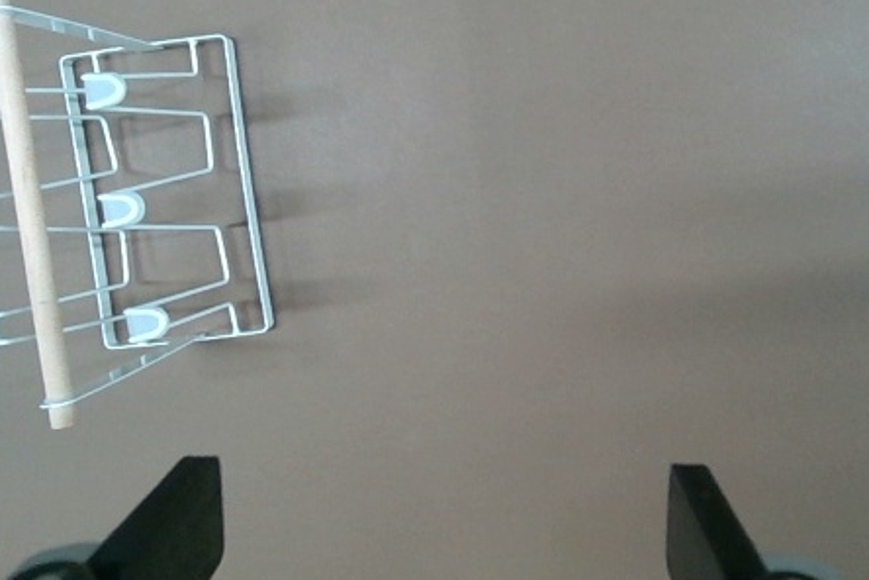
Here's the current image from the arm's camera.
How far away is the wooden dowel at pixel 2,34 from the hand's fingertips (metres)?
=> 0.390 m
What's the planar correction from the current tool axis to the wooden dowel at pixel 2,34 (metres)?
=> 0.257 m to the left, 0.141 m up
